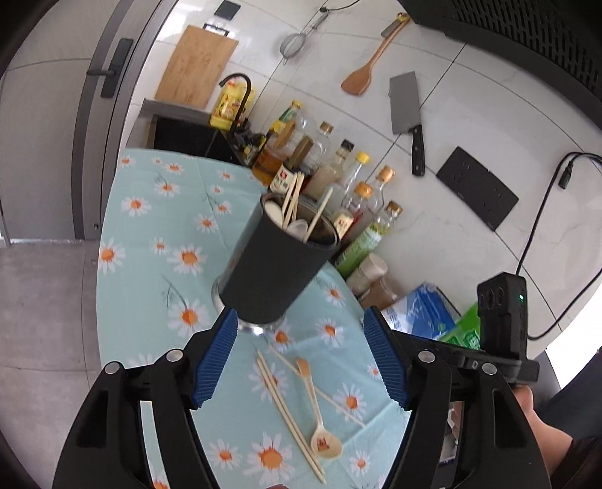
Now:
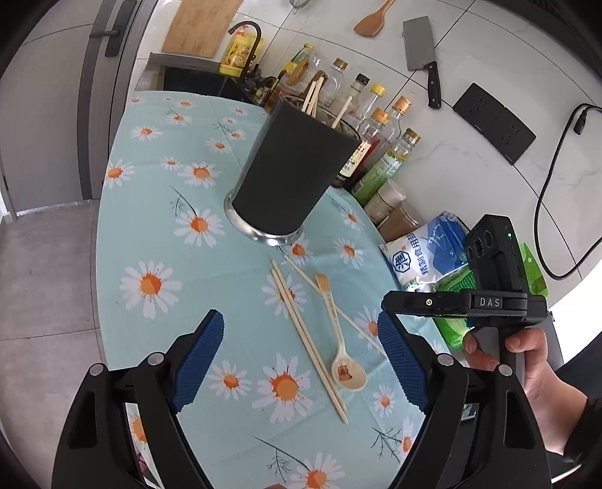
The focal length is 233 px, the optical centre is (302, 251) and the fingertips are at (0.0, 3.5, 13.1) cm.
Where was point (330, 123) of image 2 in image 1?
[311, 220]
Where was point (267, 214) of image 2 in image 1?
[252, 305]
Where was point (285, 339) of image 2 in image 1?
[270, 420]
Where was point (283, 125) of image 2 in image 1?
[263, 238]
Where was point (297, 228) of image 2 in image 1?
[281, 315]
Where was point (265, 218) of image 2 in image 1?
[251, 309]
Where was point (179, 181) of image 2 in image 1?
[169, 269]
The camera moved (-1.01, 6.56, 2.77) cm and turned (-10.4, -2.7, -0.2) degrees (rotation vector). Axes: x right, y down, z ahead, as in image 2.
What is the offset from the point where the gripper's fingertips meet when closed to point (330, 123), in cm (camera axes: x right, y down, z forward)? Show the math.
In image 1: (311, 220)
Lens distortion: too large to triangulate
Depth ≈ 26.4 cm
Right of the camera ≈ 3.6 cm
Down from the camera ≈ -16.5 cm
Offset = (right, down, depth) - fingertips = (3.6, -16.5, 26.4) - (0.0, 3.5, 13.1) = (3.6, -20.0, 13.3) cm
Would the fingertips close on that exact spot? no
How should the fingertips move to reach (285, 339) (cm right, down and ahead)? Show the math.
In image 1: (270, 420)
Lens distortion: too large to triangulate
Depth ≈ 22.5 cm
Right of the camera ≈ -1.7 cm
Down from the camera ≈ 9.0 cm
Offset = (right, down, depth) - fingertips = (-1.7, 9.0, 22.5) - (0.0, 3.5, 13.1) = (-1.7, 5.5, 9.4) cm
Would the fingertips close on that exact spot? no
